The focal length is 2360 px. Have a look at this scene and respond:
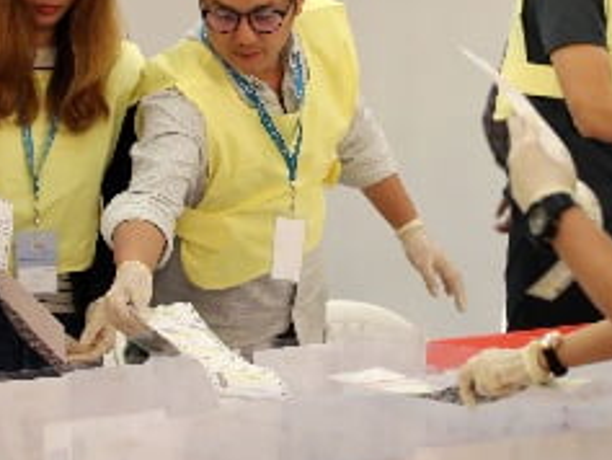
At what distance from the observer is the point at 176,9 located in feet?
22.3

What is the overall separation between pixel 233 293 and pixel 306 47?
40cm

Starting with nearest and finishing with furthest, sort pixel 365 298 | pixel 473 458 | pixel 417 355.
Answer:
pixel 473 458 → pixel 417 355 → pixel 365 298

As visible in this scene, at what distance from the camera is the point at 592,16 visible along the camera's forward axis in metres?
3.71

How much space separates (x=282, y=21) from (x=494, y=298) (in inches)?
154

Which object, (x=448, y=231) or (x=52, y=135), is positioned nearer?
(x=52, y=135)

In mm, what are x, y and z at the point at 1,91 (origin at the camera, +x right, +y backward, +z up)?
(-438, -3409, 199)

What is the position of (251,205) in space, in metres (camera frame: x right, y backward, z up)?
(-0.08, -3.51, 0.04)

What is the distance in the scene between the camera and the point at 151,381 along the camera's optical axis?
2.93m

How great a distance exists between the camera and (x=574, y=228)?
7.40 feet

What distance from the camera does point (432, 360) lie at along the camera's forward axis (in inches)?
135

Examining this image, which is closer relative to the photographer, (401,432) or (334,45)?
(401,432)

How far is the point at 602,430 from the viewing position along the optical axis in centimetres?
259

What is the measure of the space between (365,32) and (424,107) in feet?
0.96

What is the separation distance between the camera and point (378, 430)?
107 inches

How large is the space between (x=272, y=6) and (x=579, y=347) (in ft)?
3.16

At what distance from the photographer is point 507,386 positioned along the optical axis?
2.69 meters

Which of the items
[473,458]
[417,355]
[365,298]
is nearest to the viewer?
[473,458]

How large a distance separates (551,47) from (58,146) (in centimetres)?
81

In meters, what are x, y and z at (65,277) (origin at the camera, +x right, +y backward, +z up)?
(-0.35, -3.49, -0.07)

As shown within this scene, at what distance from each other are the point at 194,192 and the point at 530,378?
0.93 meters

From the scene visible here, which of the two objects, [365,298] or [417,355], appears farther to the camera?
[365,298]

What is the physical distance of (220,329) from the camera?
11.6ft
